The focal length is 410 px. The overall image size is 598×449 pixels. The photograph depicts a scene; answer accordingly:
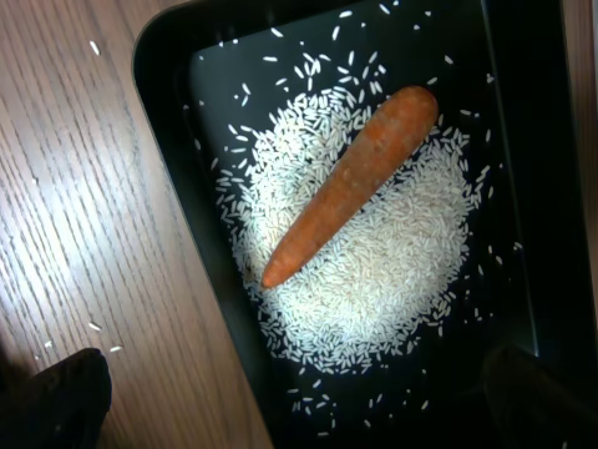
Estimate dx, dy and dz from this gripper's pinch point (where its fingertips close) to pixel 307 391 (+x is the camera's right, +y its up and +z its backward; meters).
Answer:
(0.007, -0.071, -0.159)

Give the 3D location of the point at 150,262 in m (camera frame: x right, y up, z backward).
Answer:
(-0.084, -0.021, -0.226)

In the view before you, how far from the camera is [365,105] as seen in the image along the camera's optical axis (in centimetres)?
21.5

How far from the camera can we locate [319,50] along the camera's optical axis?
20.6 centimetres

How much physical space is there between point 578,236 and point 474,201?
0.179 feet

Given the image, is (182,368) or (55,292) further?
(182,368)

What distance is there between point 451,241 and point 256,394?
5.68 inches

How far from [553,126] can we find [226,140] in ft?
0.544

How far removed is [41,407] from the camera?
7.0 cm

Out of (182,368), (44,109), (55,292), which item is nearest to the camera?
(44,109)

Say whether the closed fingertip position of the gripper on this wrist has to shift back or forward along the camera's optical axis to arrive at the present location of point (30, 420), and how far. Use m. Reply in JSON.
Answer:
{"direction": "back", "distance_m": 0.028}

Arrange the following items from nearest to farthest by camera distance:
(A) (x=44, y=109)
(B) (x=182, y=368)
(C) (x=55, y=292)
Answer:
(A) (x=44, y=109)
(C) (x=55, y=292)
(B) (x=182, y=368)

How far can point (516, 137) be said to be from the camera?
0.736 ft

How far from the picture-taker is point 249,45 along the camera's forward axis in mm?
202

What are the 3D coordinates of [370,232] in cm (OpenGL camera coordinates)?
(4.1, -0.5, -23.2)

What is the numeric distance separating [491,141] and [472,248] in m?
0.063

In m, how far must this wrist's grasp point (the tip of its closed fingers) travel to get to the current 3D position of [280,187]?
0.136

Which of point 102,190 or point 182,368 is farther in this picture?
point 182,368

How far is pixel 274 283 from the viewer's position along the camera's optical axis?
0.219 m

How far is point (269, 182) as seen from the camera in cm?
21.9

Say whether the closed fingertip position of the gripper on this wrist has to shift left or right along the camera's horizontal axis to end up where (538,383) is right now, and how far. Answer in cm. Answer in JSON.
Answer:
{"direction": "right", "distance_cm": 4.8}

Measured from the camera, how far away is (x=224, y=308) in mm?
205

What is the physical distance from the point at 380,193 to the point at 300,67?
8.0cm

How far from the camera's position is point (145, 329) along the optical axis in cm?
23.7

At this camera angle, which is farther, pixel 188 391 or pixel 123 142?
pixel 188 391

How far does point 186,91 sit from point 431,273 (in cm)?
17.2

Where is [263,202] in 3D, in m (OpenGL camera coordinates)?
(-0.019, 0.012, -0.221)
